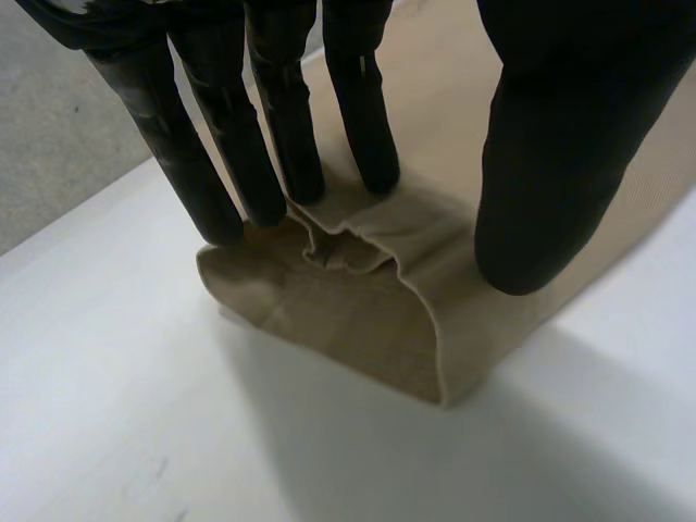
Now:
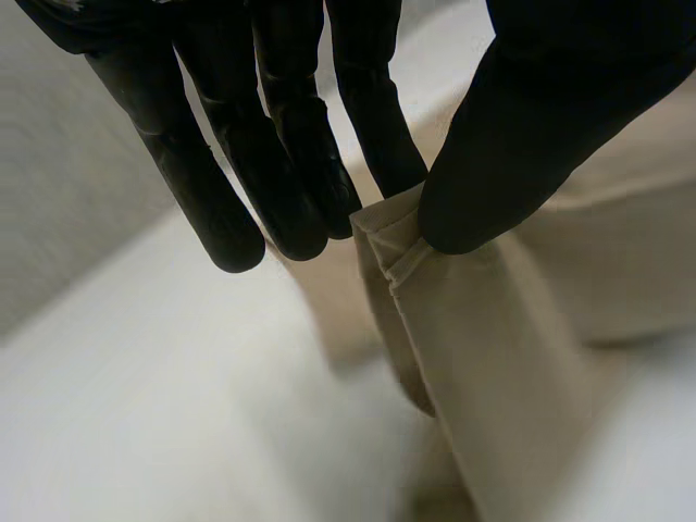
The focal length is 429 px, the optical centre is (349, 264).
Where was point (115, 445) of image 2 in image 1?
[28, 379]
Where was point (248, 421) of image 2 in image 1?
[203, 352]
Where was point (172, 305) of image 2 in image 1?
[148, 219]
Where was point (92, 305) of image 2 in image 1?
[69, 228]
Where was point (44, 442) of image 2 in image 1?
out of view
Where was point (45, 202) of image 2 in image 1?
[25, 108]
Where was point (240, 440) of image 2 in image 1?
[185, 379]
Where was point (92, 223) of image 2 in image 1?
[82, 140]
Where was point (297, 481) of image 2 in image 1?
[259, 450]
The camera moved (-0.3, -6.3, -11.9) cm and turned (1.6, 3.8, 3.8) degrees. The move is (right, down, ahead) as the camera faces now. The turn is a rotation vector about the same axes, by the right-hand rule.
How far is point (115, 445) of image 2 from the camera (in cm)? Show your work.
Match in image 1: (28, 379)
Lens distortion: small
With the camera's turn undone = (28, 379) rotated by (-1.6, -3.8, -3.8) degrees = (-12, 422)
Parallax in x = -12 - 115 = -127 px
Pixels from centre = -12 - 349 = -361 px
Depth = (focal length * move right - pixels from centre * move ahead) / parallax = (429 * (-0.3) - (-361) * (-11.9)) / (-127) = (-128.7 - 4295.9) / (-127) = -4424.6 / (-127) = 34.8 cm
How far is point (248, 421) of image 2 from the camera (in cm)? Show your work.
Match in image 1: (203, 352)
Lens distortion: small
With the camera's turn undone = (203, 352) rotated by (-1.6, -3.8, -3.8) degrees = (176, 378)
Parallax in x = 176 - 248 = -72 px
Pixels from centre = 176 - 349 = -173 px
Depth = (focal length * move right - pixels from centre * move ahead) / parallax = (429 * (-0.3) - (-173) * (-11.9)) / (-72) = (-128.7 - 2058.7) / (-72) = -2187.4 / (-72) = 30.4 cm
